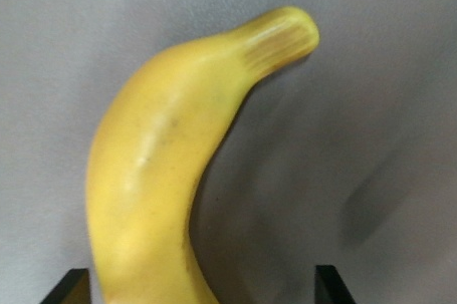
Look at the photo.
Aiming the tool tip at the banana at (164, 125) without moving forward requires 0.4 inches to the left and 2.6 inches up.
